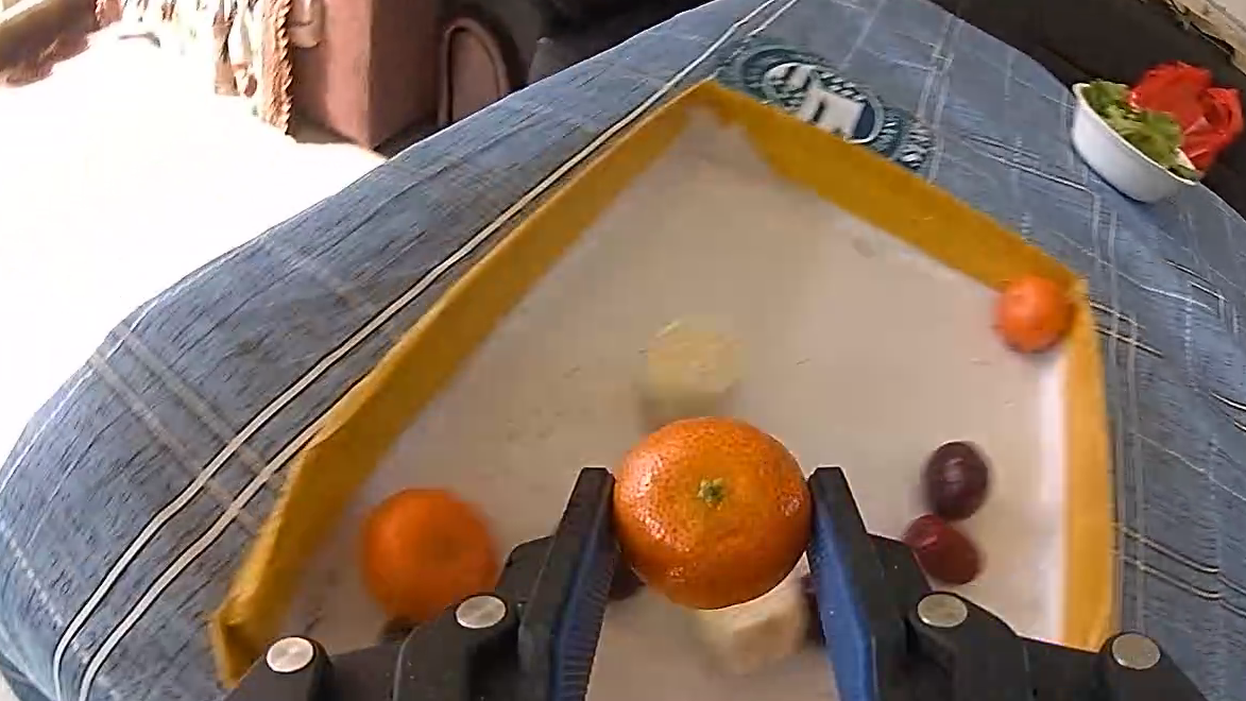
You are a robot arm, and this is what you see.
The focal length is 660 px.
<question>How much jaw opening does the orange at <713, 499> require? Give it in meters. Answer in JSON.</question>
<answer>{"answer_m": 0.032}</answer>
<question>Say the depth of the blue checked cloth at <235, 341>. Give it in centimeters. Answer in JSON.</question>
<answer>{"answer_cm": 17.8}</answer>
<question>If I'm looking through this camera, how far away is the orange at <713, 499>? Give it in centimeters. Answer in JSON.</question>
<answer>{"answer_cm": 9.9}</answer>
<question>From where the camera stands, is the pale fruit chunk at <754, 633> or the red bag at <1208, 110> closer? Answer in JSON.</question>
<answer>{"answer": "pale fruit chunk"}</answer>
